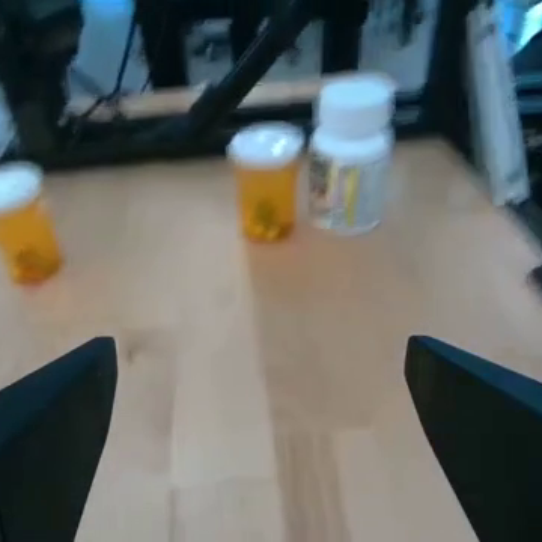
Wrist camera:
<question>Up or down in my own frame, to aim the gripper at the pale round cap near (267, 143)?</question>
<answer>up</answer>
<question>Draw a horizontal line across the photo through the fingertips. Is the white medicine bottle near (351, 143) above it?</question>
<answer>yes</answer>
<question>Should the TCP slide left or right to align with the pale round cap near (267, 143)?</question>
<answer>right</answer>
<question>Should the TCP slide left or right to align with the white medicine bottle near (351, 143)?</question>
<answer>right</answer>
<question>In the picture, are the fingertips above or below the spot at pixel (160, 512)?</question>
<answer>above</answer>
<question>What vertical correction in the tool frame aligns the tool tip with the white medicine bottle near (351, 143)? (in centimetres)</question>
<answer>up 3.0 centimetres</answer>
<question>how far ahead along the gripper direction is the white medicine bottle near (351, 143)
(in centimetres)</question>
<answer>20.5 centimetres</answer>
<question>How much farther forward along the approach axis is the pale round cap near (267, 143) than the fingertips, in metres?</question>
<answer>0.220 metres</answer>
